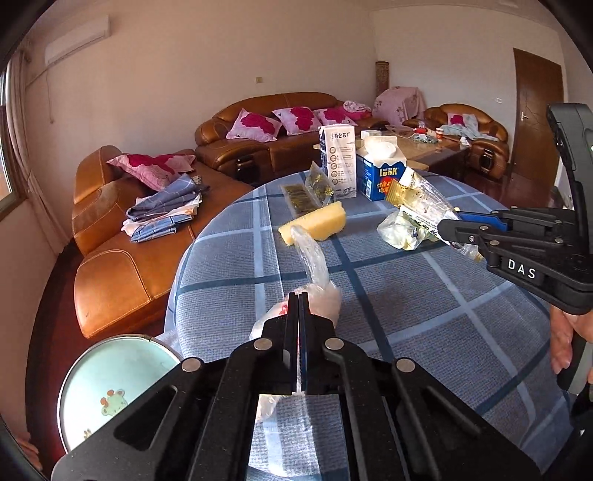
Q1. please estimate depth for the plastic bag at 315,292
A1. I'd say 0.17 m.

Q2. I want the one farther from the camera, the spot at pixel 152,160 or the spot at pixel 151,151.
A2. The spot at pixel 151,151 is farther.

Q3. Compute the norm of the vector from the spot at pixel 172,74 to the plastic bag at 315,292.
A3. approx 2.70 m

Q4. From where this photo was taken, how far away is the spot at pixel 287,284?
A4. It's about 0.24 m away.

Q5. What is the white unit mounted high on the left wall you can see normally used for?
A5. It is an air conditioner, used to cool or heat the room.

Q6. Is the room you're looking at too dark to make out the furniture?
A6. No, it's well lit.

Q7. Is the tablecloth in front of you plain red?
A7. No, it's blue and checked.

